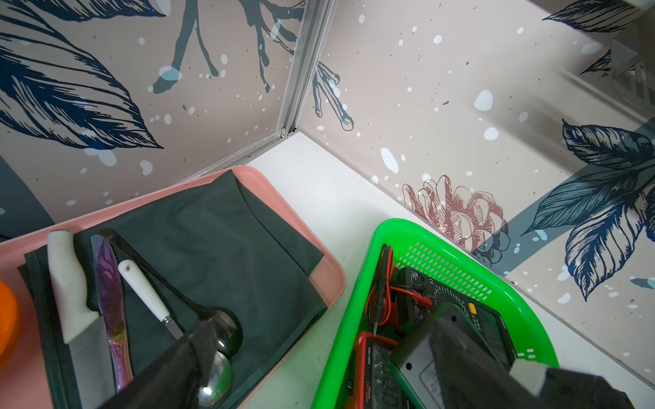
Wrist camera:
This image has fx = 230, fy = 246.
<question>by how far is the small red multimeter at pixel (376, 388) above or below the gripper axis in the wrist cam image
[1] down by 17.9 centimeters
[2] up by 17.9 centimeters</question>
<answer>1</answer>
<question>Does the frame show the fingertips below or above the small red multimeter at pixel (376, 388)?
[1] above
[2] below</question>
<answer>1</answer>
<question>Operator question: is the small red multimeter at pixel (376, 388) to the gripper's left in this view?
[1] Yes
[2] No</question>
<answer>2</answer>
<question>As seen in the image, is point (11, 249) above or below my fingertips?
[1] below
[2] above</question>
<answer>2</answer>
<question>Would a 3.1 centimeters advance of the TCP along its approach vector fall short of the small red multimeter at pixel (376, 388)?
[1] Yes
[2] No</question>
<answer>1</answer>
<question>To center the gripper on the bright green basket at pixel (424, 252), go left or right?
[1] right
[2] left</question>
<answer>1</answer>
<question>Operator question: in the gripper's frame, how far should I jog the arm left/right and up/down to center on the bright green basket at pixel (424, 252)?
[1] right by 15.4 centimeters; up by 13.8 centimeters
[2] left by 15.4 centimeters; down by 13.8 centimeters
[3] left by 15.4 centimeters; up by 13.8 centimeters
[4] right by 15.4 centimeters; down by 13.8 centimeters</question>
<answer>4</answer>
